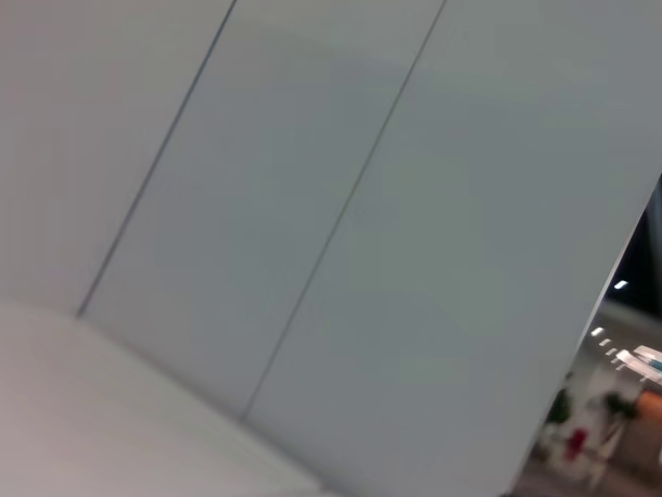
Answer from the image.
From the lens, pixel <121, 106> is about 110.7 centimeters away.
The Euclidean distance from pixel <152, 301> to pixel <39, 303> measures 18.7 centimeters.
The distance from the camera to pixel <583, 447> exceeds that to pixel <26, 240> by 424.0 centimeters.
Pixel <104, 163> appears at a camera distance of 111.7 centimeters.
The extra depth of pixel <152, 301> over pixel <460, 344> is 25.1 centimeters.
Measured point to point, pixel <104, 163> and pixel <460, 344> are 66.0 centimeters apart.
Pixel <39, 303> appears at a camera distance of 111.8 centimeters.
